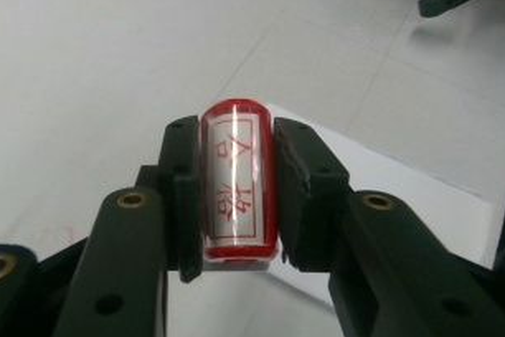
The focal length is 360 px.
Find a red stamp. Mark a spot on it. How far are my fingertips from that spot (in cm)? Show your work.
Where the fingertips would meet: pixel (227, 166), depth ≈ 10.8 cm
Red stamp: pixel (236, 185), depth ≈ 10.3 cm
Ahead = object depth − fingertip depth = 10.3 − 10.8 = -0.5 cm
Right of the fingertips ≈ 0.3 cm
Down from the fingertips ≈ 0.6 cm
Distance = √(ahead² + right² + down²) = √((-0.5)² + 0.3² + 0.6²) = 0.8 cm
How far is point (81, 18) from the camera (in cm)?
29.2
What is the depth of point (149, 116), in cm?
25.1
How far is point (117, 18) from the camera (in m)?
0.293
